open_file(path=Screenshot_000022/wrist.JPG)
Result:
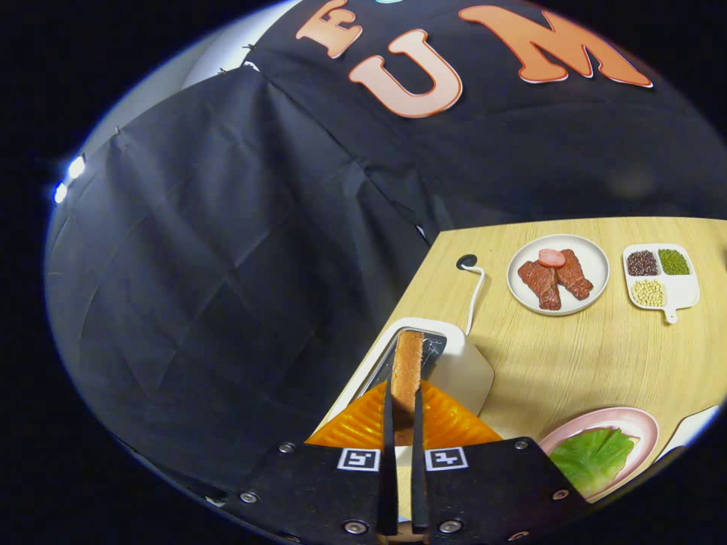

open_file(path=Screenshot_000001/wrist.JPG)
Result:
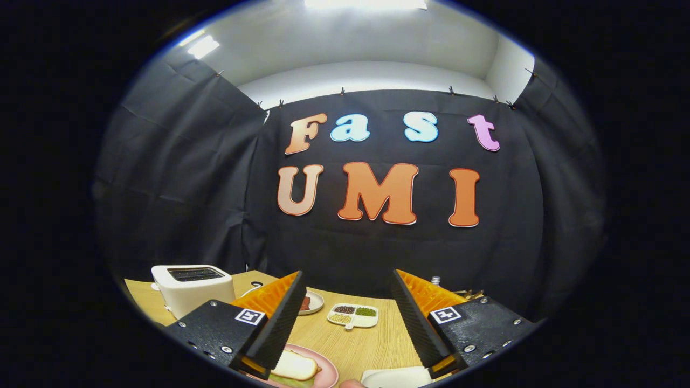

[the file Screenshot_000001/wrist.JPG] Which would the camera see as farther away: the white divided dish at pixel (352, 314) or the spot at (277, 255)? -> The spot at (277, 255).
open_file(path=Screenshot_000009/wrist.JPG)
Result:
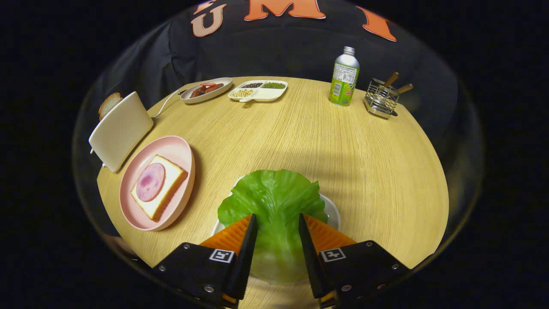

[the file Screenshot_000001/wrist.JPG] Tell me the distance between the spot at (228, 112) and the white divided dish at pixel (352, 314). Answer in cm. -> Around 160.4 centimeters.
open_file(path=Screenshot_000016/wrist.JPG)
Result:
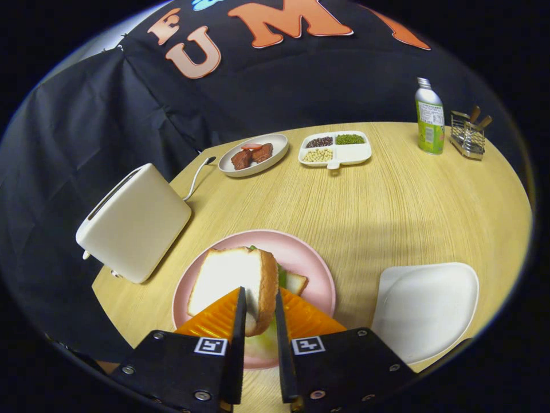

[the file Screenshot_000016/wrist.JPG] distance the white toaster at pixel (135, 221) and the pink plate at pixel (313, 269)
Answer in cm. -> Around 29.2 centimeters.
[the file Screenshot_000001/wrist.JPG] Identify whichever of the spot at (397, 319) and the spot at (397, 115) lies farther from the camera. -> The spot at (397, 115).
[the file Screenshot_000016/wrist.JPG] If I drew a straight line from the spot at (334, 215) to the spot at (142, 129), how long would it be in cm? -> Around 112.1 centimeters.
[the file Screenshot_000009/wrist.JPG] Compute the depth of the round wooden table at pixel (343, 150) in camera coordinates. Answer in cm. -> Around 22.9 centimeters.
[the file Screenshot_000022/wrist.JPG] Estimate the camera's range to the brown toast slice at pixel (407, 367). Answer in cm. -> Around 12.9 centimeters.
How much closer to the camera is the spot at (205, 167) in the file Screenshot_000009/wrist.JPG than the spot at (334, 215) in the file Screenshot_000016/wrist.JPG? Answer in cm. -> 5.5 centimeters.
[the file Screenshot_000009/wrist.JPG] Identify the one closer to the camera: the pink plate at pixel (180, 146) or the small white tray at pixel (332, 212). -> The small white tray.
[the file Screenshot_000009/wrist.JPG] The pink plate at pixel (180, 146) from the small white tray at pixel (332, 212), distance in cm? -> Around 27.9 centimeters.
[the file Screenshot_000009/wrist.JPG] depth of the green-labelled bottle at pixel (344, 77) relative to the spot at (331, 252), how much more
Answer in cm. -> Around 18.0 centimeters.
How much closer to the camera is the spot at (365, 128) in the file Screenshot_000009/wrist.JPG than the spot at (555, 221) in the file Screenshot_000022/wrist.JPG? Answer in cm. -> 20.9 centimeters.
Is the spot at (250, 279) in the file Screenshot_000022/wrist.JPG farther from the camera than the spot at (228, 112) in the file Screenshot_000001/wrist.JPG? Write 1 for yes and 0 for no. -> 0
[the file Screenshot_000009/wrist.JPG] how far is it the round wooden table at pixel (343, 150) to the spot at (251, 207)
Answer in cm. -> Around 18.6 centimeters.
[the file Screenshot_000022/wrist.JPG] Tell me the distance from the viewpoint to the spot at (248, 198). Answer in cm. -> Around 76.8 centimeters.
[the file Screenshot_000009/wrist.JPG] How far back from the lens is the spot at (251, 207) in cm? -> Around 14.1 centimeters.
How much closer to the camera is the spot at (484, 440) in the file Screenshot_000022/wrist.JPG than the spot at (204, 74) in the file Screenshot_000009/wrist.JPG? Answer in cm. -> 62.9 centimeters.
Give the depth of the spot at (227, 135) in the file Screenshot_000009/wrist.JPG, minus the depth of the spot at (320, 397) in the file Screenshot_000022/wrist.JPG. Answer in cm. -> -60.0 centimeters.
